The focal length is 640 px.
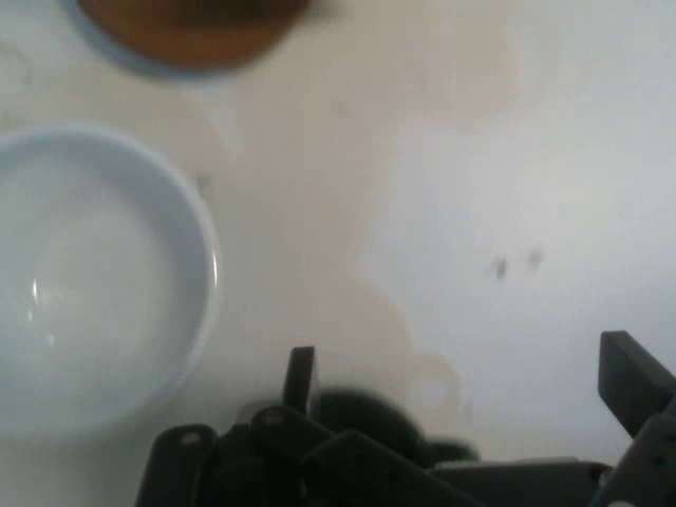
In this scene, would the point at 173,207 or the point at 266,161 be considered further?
the point at 266,161

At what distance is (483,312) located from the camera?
1.219ft

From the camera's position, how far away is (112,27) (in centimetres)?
36.1

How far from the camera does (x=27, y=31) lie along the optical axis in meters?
0.38

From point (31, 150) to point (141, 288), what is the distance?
92 millimetres

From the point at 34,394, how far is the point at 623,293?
33.1cm

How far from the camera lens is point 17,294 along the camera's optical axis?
1.170 feet

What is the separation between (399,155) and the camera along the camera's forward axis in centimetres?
37.8

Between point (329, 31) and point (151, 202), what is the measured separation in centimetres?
14.8

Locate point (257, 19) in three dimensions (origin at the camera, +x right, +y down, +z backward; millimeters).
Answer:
(-47, -134, -370)

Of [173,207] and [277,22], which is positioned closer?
[173,207]

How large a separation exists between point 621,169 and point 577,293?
0.08 metres

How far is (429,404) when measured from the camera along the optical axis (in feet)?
1.20

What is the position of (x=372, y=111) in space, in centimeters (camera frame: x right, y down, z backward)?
(2.0, -8.4, -38.0)

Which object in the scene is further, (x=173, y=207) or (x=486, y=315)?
(x=486, y=315)

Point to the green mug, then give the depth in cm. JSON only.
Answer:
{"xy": [364, 413], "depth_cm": 34.9}

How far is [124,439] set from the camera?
0.36 meters

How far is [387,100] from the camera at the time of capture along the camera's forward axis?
0.38 metres
